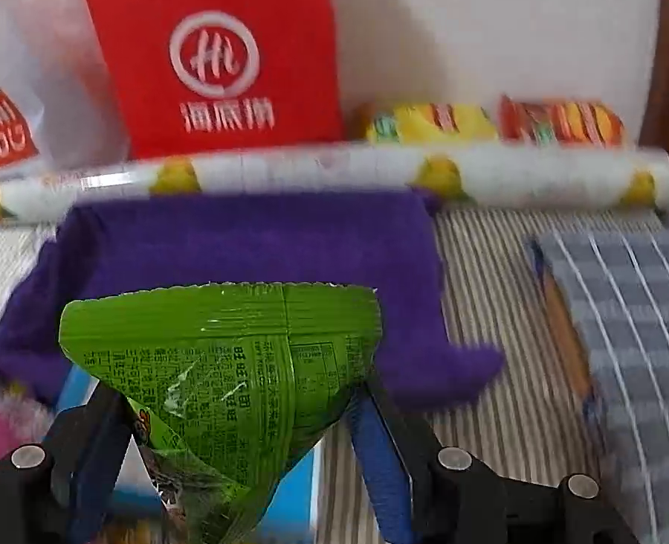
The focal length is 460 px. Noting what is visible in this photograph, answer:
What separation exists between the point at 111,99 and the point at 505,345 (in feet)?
1.52

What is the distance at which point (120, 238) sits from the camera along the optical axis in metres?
0.41

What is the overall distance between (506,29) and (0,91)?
1.897ft

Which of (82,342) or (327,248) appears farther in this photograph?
(327,248)

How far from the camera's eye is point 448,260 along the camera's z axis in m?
0.40

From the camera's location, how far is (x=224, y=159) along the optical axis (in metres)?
0.41

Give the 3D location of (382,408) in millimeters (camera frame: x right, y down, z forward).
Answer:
(11, 28, 91)

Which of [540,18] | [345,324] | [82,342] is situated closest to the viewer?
[82,342]

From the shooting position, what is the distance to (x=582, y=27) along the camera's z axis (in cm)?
46.4

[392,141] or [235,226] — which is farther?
[392,141]

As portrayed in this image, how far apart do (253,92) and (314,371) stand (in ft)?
1.23

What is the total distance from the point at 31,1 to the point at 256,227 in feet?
1.07

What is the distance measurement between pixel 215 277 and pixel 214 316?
1.002 feet

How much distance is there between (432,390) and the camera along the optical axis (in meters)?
0.27

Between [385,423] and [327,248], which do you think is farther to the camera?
[327,248]

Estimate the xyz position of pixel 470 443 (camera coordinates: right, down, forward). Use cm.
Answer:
(9.2, 10.9, 27.4)

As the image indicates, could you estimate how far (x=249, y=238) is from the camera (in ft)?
1.36

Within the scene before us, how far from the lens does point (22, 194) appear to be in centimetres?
40.8

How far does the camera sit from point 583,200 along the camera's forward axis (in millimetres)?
429

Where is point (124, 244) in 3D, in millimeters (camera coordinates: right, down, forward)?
(-201, -26, 408)

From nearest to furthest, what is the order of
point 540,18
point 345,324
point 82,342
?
point 82,342
point 345,324
point 540,18

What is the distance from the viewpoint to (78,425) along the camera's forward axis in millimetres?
74

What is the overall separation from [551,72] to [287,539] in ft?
1.91
